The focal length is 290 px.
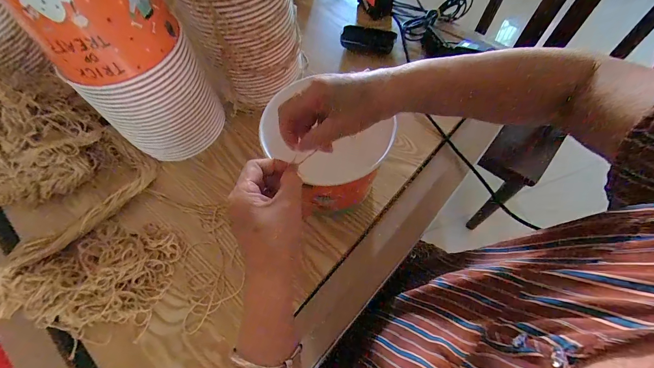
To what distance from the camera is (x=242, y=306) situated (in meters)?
0.386

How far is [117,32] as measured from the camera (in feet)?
1.055

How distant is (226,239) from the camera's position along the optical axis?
1.385 ft

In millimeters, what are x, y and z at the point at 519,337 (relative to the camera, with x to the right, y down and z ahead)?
(146, 116, 223)

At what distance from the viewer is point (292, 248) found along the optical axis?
0.415 metres

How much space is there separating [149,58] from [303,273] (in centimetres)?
33.5

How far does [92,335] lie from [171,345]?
10.8 cm

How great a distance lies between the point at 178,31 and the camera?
390 millimetres

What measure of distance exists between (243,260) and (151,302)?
128 mm

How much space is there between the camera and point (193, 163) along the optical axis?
500 mm

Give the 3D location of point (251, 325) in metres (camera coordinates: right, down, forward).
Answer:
(-0.098, 0.182, 0.379)

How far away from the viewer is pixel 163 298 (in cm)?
39.3

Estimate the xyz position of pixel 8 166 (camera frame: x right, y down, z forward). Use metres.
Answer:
(-0.466, -0.026, 0.429)

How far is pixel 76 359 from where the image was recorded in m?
0.368

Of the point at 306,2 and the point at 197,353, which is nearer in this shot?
the point at 197,353

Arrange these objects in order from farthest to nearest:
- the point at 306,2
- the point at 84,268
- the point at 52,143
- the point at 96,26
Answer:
the point at 306,2 > the point at 52,143 > the point at 84,268 > the point at 96,26

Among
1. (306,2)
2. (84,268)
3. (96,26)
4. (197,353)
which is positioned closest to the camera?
(96,26)

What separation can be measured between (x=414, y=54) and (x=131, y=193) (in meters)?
0.562

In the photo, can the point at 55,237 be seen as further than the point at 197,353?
Yes

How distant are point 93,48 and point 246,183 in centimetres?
23.7

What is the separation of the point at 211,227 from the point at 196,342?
0.496 feet

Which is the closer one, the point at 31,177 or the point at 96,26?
the point at 96,26

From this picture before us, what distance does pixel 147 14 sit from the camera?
1.117 ft
